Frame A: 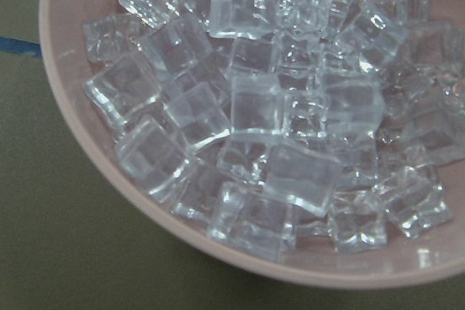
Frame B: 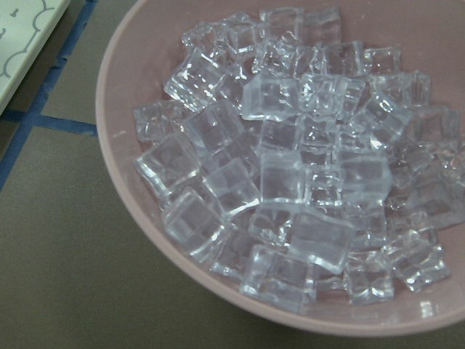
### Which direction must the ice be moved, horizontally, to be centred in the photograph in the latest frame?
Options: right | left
left

